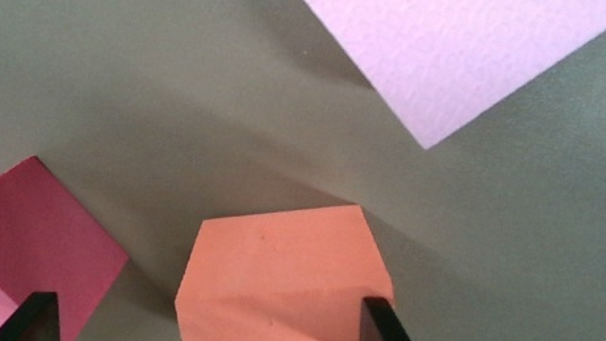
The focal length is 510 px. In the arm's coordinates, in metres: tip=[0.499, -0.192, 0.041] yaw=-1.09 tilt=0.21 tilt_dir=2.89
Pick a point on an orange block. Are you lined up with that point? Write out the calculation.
Orange block: pixel (274, 284)
Going straight down, the gripper lands at: (210, 322)
Error right in the picture ≈ 0.022 m
Error up in the picture ≈ 0.018 m
Picture right, in the arm's axes = (cos(yaw), sin(yaw)) = (cos(-1.09), sin(-1.09)) = (0.462, -0.887)
Picture up, in the arm's axes = (-sin(yaw), cos(yaw)) = (0.887, 0.462)
Move = error right × picture right + error up × picture up = 0.022 × (0.462, -0.887) + 0.018 × (0.887, 0.462) = (0.026, -0.011) m
Target = tip + move = (0.499, -0.192) + (0.026, -0.011) = (0.525, -0.203) m
Distance to move = √(0.026² + (-0.011)²) = 0.028 m
Lined up (within 0.02 m)? 0.028 ≥ 0.02, so no
